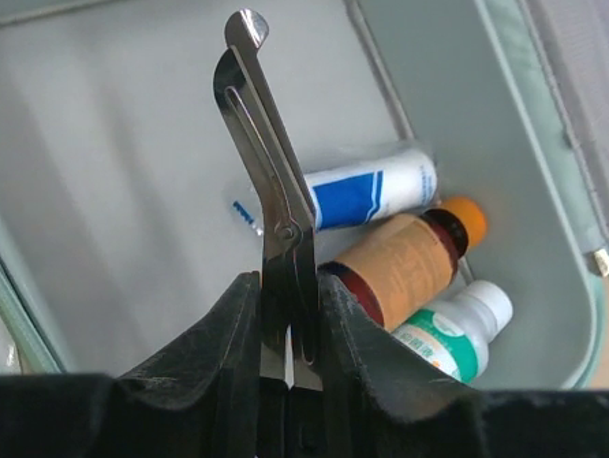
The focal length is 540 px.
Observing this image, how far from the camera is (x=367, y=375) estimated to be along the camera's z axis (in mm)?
79

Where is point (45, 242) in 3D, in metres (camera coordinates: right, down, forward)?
(-0.102, 0.005, 0.210)

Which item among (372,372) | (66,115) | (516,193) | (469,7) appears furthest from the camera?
(516,193)

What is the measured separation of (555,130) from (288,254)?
0.171m

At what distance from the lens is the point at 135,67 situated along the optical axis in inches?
9.14

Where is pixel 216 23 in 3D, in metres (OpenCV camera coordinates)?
(-0.042, -0.097, 0.252)

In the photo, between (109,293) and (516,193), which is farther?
(516,193)

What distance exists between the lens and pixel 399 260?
0.244m

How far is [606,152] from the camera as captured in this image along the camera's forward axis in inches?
9.99

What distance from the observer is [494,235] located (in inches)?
11.16

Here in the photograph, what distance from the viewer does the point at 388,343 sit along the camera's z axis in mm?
90

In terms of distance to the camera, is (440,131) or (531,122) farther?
(440,131)

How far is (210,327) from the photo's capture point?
0.102 metres

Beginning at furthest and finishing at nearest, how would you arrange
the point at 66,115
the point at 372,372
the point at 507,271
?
1. the point at 507,271
2. the point at 66,115
3. the point at 372,372

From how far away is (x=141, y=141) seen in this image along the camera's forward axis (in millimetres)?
231

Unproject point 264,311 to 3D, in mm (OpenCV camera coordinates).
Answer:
(-8, 17, 113)

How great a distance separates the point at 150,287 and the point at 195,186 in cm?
4.9

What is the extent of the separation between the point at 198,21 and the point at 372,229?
0.130m

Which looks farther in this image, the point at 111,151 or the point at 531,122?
the point at 531,122

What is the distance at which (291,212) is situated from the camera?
13.6cm

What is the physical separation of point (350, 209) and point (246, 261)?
54mm

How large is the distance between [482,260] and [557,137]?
0.078 m
